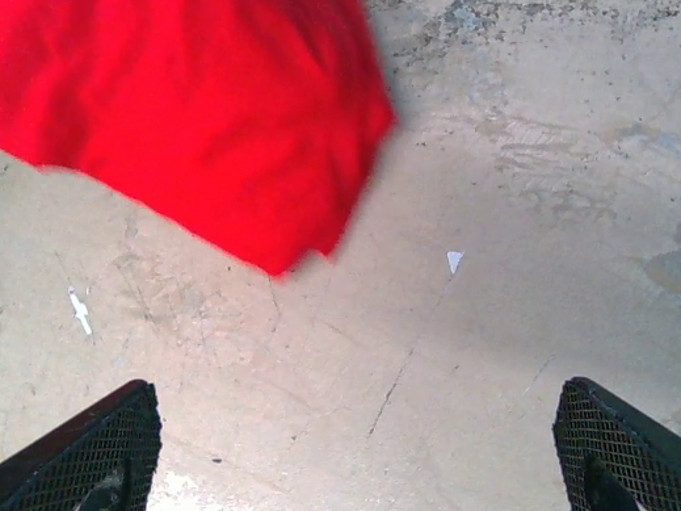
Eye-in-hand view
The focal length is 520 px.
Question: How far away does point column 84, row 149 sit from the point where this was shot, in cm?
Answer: 26.3cm

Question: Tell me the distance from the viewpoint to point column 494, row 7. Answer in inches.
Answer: 13.8in

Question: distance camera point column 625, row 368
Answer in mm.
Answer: 268mm

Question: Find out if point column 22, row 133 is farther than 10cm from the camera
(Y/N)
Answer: Y

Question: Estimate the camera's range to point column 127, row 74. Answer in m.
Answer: 0.242m

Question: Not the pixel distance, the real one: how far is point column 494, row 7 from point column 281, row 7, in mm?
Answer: 180mm

